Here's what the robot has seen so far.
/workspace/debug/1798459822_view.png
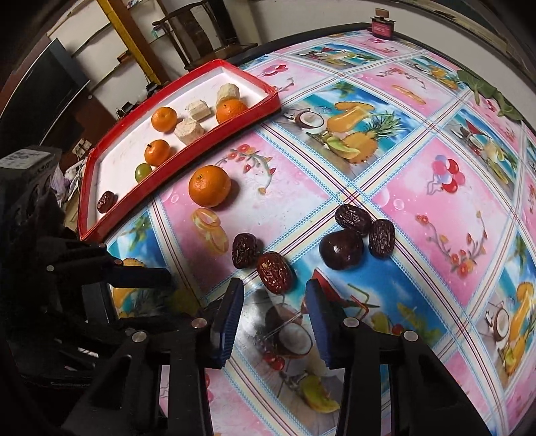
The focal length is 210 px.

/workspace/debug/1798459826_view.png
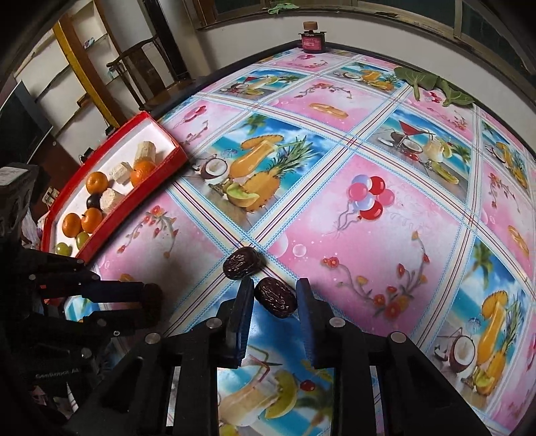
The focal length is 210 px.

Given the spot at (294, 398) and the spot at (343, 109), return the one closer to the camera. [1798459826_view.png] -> The spot at (294, 398).
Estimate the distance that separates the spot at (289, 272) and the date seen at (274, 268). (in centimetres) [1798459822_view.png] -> 1.0 cm.
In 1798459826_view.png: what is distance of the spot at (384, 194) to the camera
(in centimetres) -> 15.6 cm.
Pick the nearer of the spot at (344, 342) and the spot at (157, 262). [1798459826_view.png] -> The spot at (344, 342).
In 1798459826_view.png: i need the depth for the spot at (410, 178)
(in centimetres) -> 15.8 cm.
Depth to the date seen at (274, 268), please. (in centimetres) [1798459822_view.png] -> 13.2 cm.
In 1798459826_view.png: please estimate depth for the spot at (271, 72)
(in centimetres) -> 31.6 cm.
